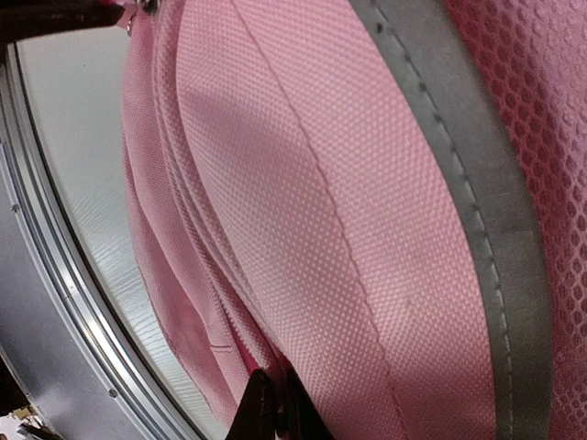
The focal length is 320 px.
Q: Find a grey strip and give the pixel. If it isn't there, say "missing".
A: (477,183)
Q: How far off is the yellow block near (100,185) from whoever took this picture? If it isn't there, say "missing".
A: missing
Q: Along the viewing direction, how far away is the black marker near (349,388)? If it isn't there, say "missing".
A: missing
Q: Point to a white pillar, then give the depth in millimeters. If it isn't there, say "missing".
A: missing
